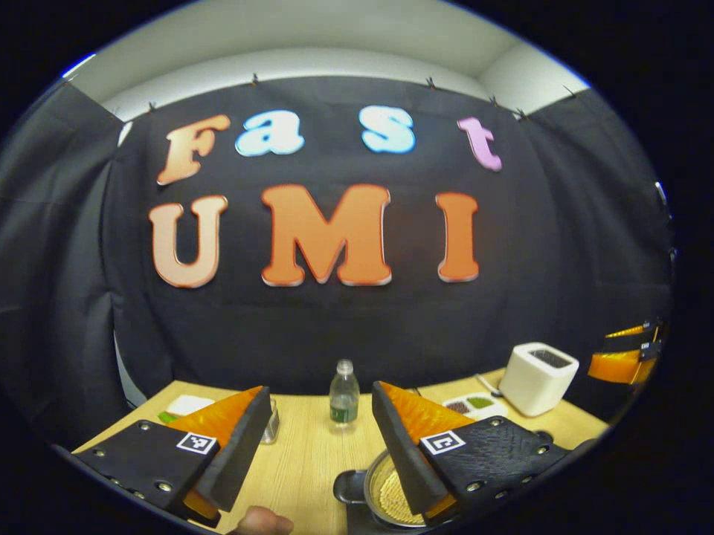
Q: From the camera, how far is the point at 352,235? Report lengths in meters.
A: 0.49 meters.
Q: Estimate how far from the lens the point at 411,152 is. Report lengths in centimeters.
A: 52 centimeters.
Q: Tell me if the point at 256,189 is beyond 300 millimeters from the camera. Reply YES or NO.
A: YES.
